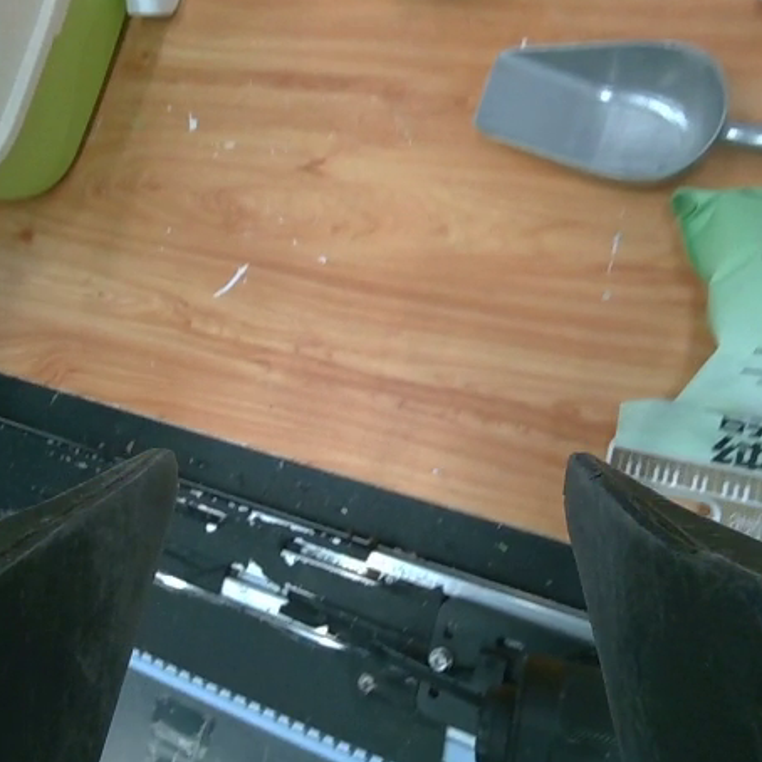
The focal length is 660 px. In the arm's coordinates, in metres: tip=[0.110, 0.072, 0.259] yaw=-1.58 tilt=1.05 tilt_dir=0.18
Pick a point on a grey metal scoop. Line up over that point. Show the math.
Grey metal scoop: pixel (615, 109)
Going straight down, the gripper lands at: (516, 479)
Offset right in the image ~ 0.065 m
Offset up in the image ~ 0.208 m
Image right, in the arm's axes = (cos(yaw), sin(yaw)) = (cos(-1.58), sin(-1.58)) = (-0.009, -1.000)
Image up, in the arm's axes = (-sin(yaw), cos(yaw)) = (1.000, -0.009)
Move = offset right * image right + offset up * image up = 0.065 * (-0.009, -1.000) + 0.208 * (1.000, -0.009) = (0.207, -0.067) m
New position = tip + move = (0.110, 0.072) + (0.207, -0.067) = (0.317, 0.005) m
Distance to move = sqrt(0.207**2 + (-0.067)**2) = 0.218 m
Lined up before moving (within 0.02 m)? 0.218 >= 0.02, so no
